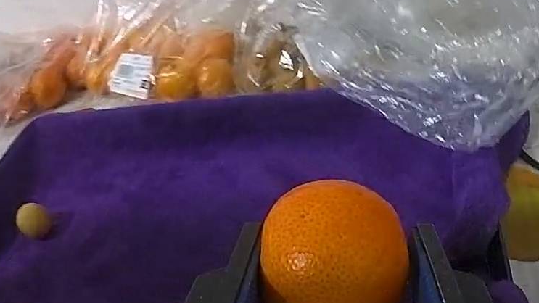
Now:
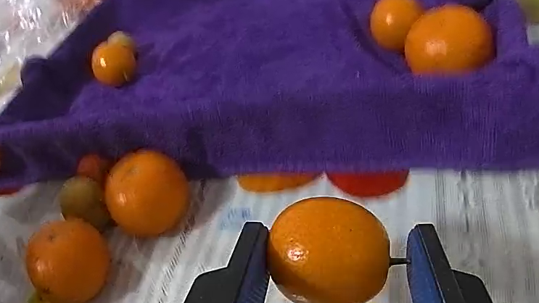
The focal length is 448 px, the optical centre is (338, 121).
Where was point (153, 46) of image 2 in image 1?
[73, 218]
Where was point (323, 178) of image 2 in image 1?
out of view
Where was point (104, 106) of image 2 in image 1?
out of view
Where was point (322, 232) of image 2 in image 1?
moved
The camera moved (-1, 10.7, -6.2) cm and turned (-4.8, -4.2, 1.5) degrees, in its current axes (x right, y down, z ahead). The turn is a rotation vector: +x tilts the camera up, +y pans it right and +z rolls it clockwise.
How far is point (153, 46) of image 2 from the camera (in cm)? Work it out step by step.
In image 1: (73, 218)
Lens distortion: too large to triangulate
Depth ≈ 33.2 cm
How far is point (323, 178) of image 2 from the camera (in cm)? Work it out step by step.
In image 1: out of view, so can't triangulate
Depth ≈ 19.7 cm
